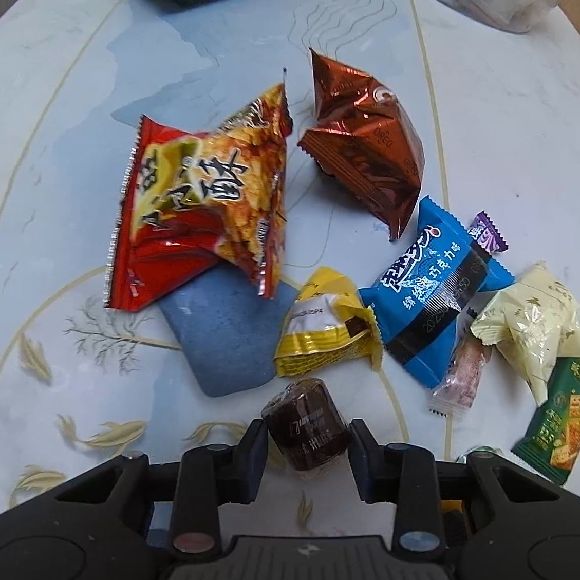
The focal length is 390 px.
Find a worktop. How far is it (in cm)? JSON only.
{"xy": [542, 165], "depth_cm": 25.1}
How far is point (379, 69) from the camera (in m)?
0.243
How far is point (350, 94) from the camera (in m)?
0.175
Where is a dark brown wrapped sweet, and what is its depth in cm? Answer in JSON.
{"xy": [305, 432], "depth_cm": 13.5}
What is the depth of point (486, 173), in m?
0.237
